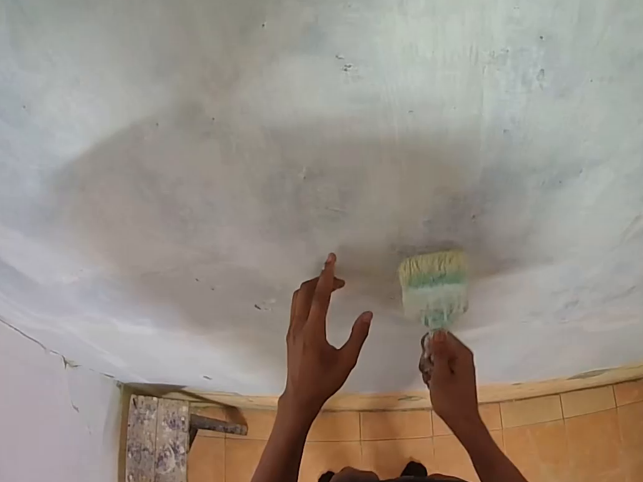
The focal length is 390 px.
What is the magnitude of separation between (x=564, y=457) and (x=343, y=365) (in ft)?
4.82

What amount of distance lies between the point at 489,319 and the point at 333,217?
14.20 inches

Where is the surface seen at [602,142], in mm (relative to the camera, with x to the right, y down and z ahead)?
(225, -89, 248)

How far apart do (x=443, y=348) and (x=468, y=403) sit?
0.08 metres

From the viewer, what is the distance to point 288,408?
0.41 m

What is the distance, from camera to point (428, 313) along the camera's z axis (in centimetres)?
40.0

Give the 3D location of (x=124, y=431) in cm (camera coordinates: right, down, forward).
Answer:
(-79.4, 69.6, 120.8)

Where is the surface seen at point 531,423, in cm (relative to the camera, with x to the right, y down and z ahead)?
(85.8, 76.2, 129.7)

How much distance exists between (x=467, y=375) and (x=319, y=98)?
344mm

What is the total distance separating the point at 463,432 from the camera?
1.259ft

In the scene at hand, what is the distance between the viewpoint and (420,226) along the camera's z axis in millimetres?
379

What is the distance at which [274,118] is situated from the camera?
27.1 cm

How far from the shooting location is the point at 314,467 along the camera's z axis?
136.8cm

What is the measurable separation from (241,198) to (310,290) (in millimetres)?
130

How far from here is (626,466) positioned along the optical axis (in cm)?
105.4

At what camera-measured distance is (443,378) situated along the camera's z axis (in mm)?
397

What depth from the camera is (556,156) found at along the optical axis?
0.27 m
